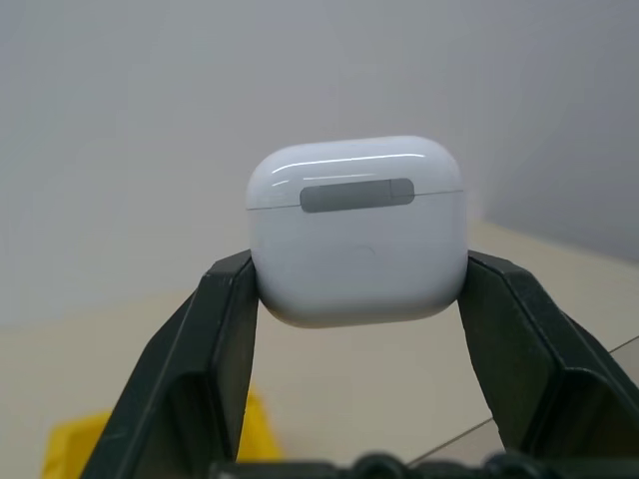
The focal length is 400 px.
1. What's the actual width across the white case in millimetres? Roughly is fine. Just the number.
48
